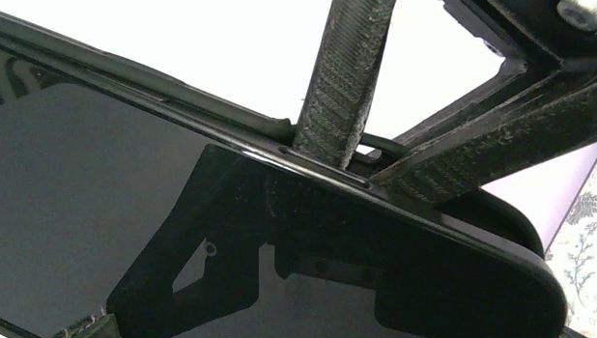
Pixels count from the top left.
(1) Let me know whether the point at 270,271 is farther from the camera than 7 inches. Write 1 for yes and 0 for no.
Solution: 0
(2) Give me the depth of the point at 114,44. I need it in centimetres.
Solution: Roughly 38.0 centimetres
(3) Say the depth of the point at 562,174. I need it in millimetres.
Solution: Roughly 593 millimetres
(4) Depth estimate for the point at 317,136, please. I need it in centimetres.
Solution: Roughly 7.8 centimetres
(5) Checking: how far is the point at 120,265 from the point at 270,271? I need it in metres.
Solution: Roughly 0.034 metres
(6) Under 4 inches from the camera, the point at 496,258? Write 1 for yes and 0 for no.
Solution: 1
